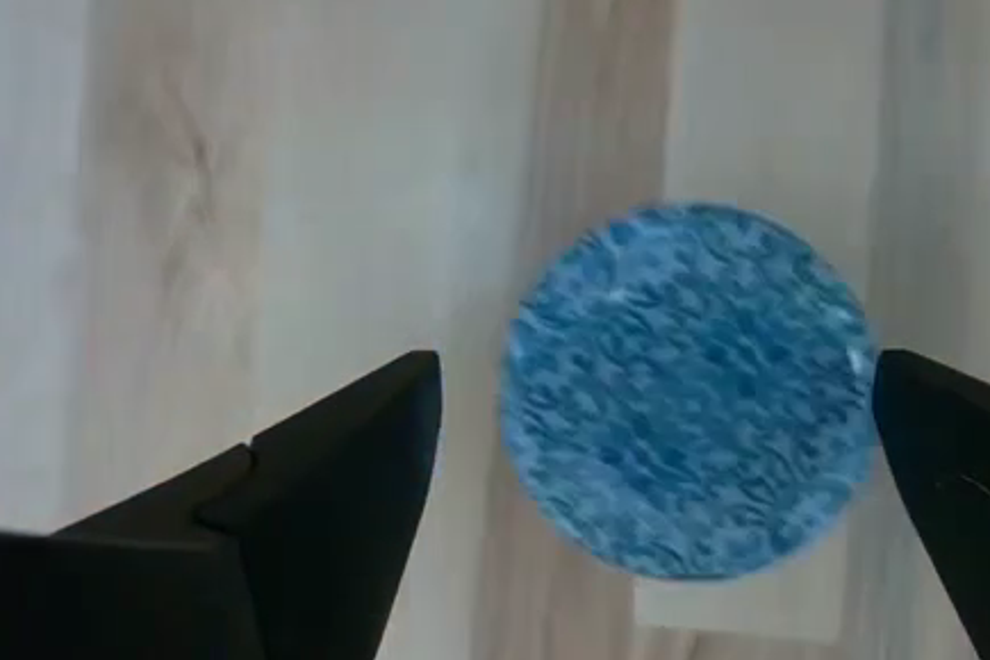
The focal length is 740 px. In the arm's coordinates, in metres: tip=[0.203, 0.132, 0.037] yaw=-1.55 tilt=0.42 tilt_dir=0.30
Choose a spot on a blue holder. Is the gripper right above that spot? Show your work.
Blue holder: at (688, 388)
Going straight down, the gripper lands at: (666, 386)
Gap right in the picture ≈ 0.003 m
Gap up in the picture ≈ 0.000 m
Picture right, in the arm's axes = (cos(yaw), sin(yaw)) = (cos(-1.55), sin(-1.55)) = (0.021, -1.000)
Picture up, in the arm's axes = (-sin(yaw), cos(yaw)) = (1.000, 0.021)
Move = gap right × picture right + gap up × picture up = 0.003 × (0.021, -1.000) + 0.000 × (1.000, 0.021) = (0.000, -0.003) m
Target = tip + move = (0.203, 0.132) + (0.000, -0.003) = (0.203, 0.129) m
Length of the move = √(0.000² + (-0.003)²) = 0.003 m
Lined up (within 0.02 m)? 0.003 < 0.02, so yes
